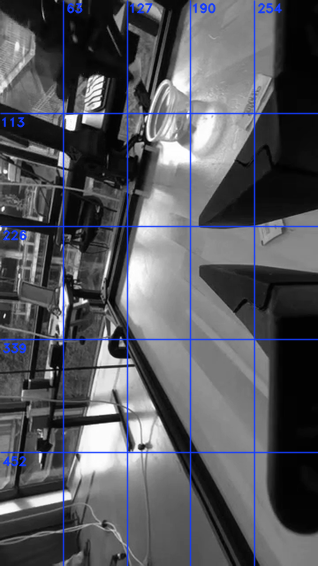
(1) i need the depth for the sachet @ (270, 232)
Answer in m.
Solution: Around 0.313 m
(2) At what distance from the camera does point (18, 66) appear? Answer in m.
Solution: Around 2.226 m
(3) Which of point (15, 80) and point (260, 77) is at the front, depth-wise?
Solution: Point (260, 77)
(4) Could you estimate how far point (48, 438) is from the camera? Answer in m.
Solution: Around 2.076 m
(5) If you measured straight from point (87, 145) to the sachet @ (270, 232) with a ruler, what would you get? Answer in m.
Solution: Around 0.505 m
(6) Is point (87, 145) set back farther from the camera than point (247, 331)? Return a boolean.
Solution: True
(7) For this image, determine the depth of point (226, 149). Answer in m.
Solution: Around 0.407 m
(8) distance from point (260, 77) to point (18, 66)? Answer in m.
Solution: Around 2.658 m
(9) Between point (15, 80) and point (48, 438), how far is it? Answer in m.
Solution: Around 2.765 m
